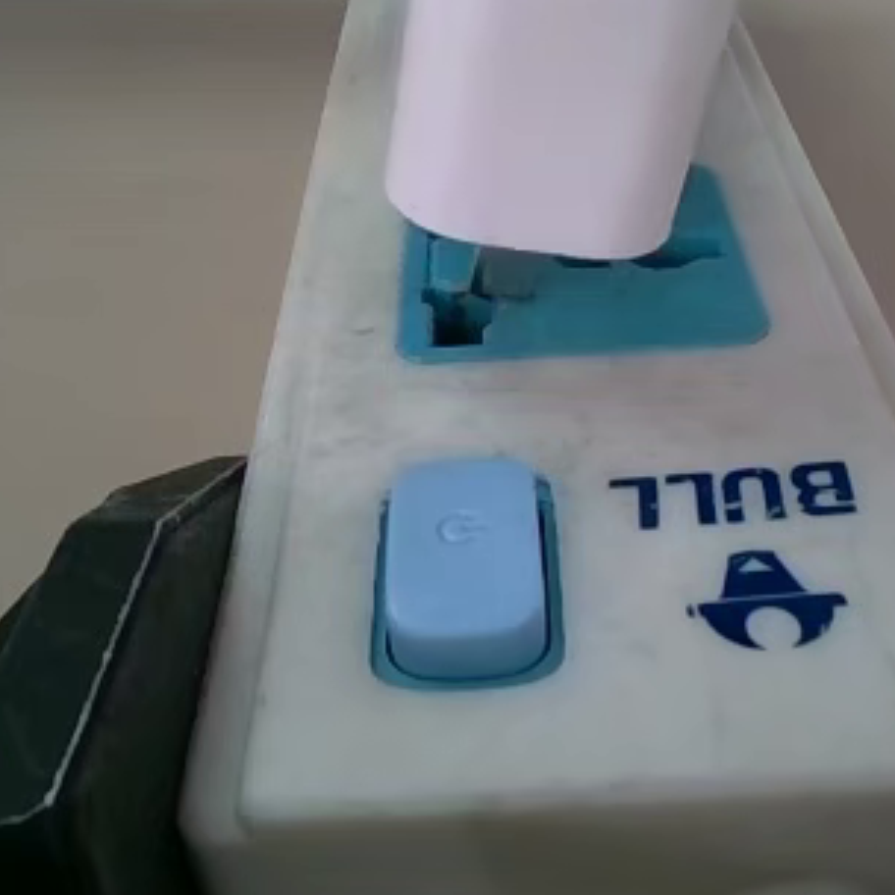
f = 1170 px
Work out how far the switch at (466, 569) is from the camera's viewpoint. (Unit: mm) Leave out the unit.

76

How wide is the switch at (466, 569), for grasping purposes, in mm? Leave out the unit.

11

